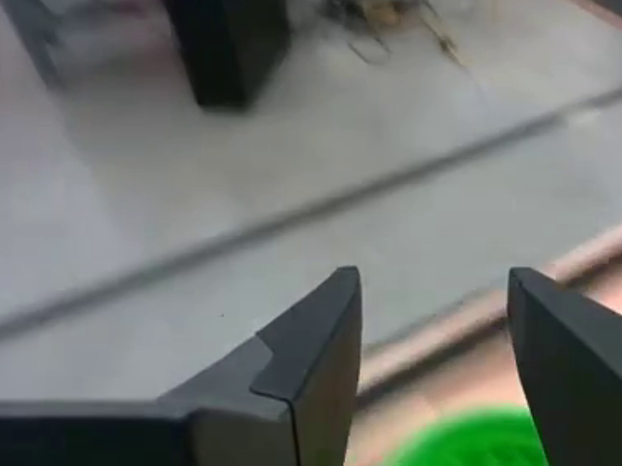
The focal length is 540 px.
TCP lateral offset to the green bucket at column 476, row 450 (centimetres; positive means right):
4.2
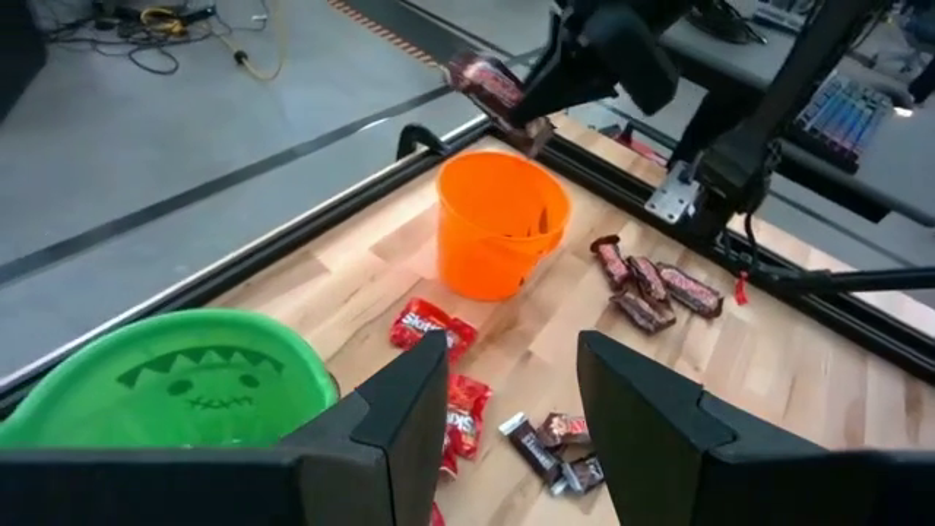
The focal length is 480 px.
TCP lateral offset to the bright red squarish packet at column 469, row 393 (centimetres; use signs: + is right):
-1.3
